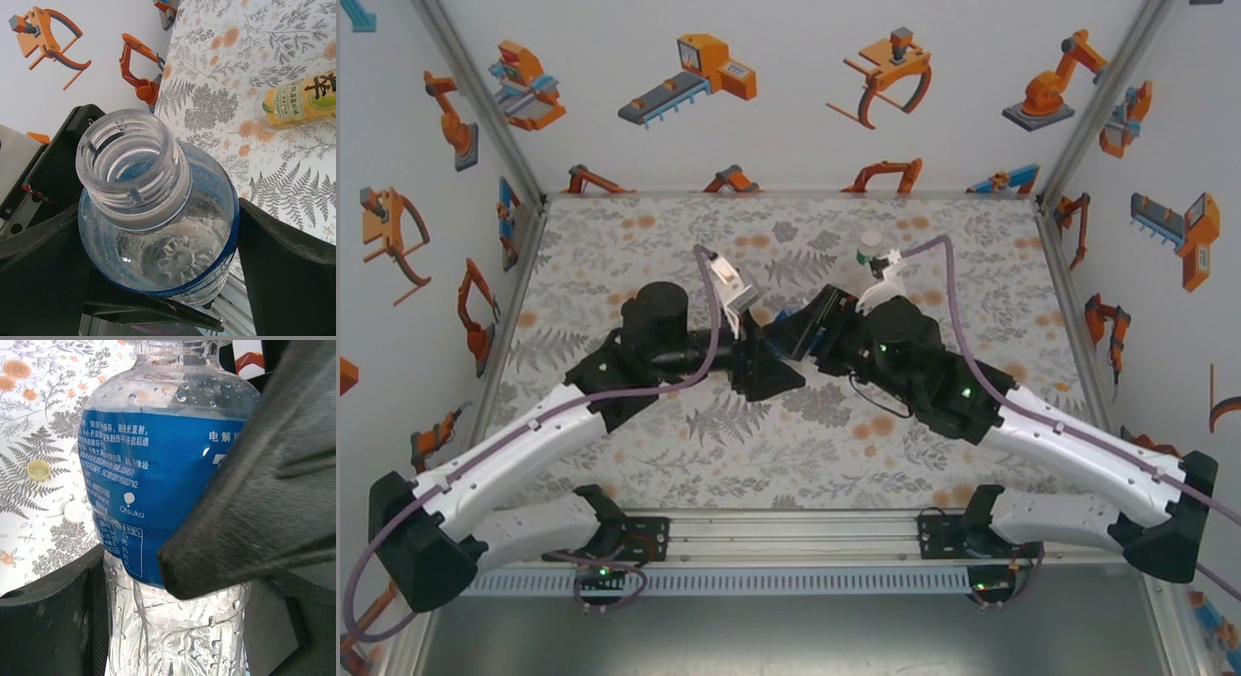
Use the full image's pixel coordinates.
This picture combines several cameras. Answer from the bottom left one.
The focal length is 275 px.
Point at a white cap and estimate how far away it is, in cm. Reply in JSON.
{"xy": [76, 511], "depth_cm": 39.9}
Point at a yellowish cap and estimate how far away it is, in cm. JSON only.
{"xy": [38, 470], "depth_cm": 40.0}
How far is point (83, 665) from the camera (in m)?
0.095
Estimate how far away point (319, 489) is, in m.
0.060
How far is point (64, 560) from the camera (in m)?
0.364
